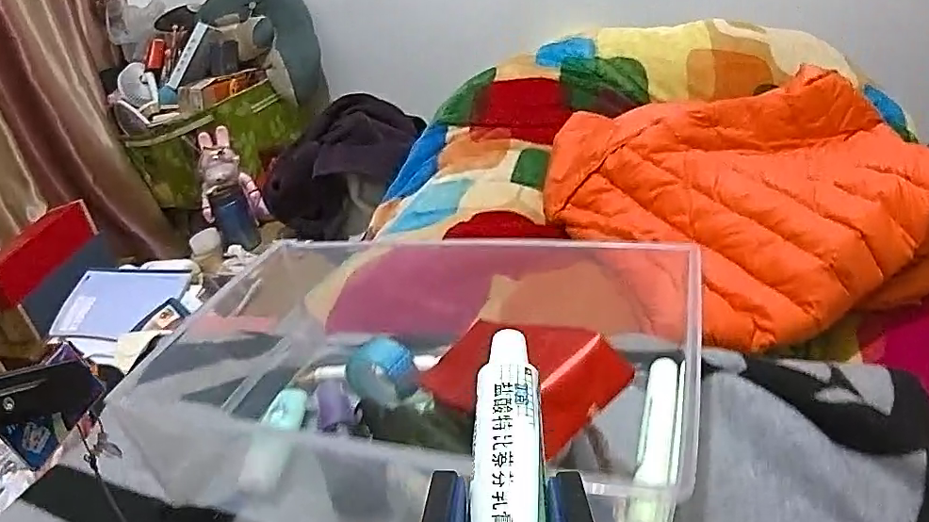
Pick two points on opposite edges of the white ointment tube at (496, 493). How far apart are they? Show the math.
True span ≈ 1.4 cm
Edge pixels: (470, 495), (542, 490)
Apparent span = √((542 - 470)² + (495 - 490)²) = 72 px
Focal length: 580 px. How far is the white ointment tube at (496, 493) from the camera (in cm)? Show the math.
Distance from the camera = focal length × true span / apparent span = 580 × 1.4 / 72 = 11.3 cm
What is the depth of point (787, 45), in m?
0.75
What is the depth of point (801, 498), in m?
0.23
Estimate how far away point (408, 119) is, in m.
1.16
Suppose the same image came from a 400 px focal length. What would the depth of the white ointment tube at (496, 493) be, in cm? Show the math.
Distance from the camera = focal length × true span / apparent span = 400 × 1.4 / 72 = 7.8 cm
